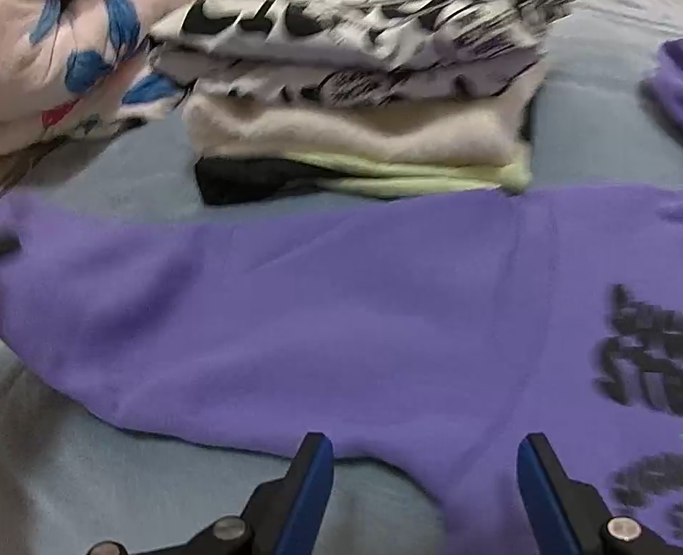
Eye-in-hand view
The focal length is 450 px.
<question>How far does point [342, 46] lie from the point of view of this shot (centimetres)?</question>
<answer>25.1 cm</answer>
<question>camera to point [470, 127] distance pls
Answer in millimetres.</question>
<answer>264 mm</answer>
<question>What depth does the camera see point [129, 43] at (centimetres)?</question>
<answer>47.8 cm</answer>
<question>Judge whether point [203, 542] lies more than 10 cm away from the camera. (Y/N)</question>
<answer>N</answer>
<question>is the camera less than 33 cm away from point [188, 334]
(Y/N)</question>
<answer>Y</answer>
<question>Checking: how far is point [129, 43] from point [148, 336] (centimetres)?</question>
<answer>44.9 cm</answer>
